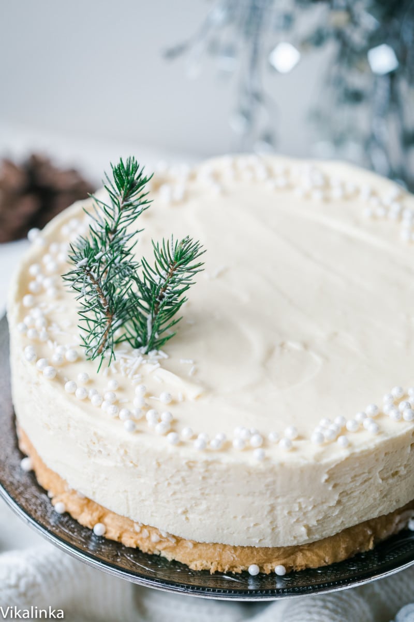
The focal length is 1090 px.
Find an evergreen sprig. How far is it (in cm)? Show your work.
Position in the image: (121, 273)
Endpoints: (109, 361), (127, 161)
Span in pixels = √((127 - 109)² + (361 - 161)²) = 201 px
True span ≈ 9.3 cm
Depth = focal length · true span / span in pixels = 1090 · 9.3 / 201 = 50.4 cm
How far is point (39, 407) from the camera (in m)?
0.513
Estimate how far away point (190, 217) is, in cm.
61.4
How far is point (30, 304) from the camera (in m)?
0.547
